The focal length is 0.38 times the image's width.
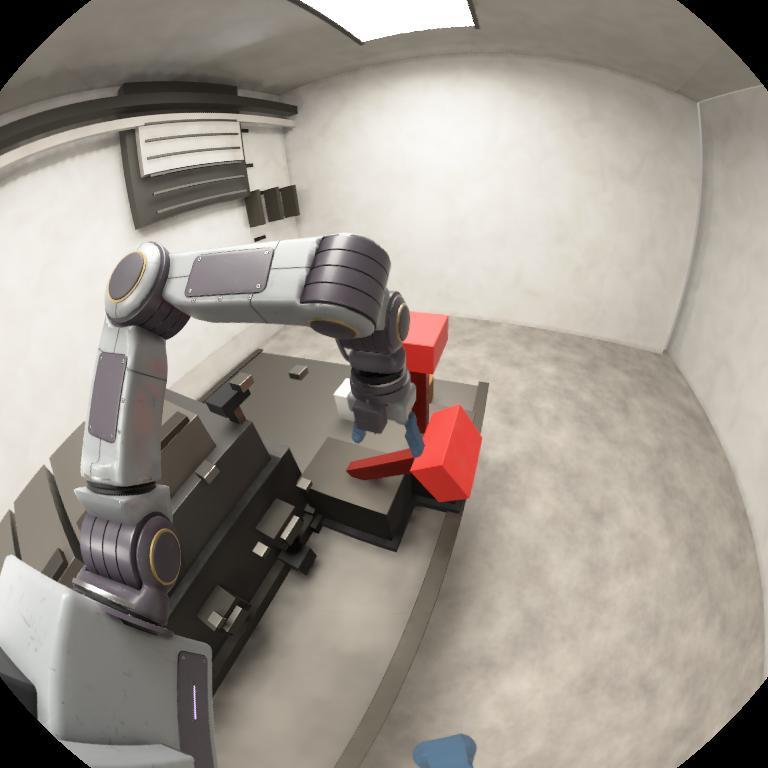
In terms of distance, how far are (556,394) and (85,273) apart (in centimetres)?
424.9

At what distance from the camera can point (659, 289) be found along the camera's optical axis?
230.0cm

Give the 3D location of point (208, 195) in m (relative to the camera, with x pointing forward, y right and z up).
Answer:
(2.150, -1.788, 1.921)

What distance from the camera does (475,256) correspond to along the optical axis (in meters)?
3.163

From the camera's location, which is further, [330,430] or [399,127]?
[399,127]

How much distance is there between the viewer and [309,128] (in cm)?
272.4

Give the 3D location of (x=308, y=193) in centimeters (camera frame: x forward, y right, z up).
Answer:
(335.7, -105.0, 264.8)

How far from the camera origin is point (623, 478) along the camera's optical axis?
1.540 metres

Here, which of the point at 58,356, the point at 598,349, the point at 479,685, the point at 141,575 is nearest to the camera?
the point at 141,575

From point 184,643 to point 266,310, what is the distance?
0.338m

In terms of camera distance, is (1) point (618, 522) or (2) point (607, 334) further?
(2) point (607, 334)

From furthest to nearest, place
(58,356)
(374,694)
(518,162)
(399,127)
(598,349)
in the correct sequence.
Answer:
(598,349), (399,127), (518,162), (58,356), (374,694)

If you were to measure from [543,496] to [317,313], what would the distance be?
1.925 metres

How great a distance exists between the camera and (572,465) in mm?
1732

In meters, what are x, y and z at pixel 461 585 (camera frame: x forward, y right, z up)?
(1.239, 0.407, -1.059)

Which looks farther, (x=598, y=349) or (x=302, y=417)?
(x=598, y=349)

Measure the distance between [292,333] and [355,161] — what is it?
244.1 centimetres

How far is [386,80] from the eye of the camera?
2074mm

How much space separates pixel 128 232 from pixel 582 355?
4.802 m

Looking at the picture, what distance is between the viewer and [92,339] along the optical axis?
1543 mm

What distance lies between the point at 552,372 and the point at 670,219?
8.258ft

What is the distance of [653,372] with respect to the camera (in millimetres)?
2425

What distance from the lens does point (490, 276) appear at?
3.239 m
